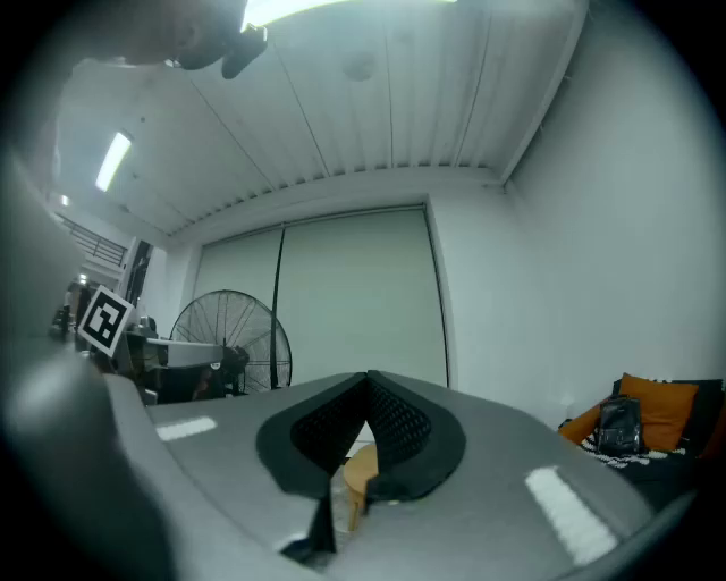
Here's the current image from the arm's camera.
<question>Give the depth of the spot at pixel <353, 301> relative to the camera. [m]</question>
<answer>1.65</answer>
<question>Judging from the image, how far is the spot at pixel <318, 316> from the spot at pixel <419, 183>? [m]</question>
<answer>1.73</answer>
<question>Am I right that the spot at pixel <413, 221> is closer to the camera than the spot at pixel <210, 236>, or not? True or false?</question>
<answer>True</answer>
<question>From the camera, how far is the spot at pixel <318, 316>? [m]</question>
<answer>1.68</answer>
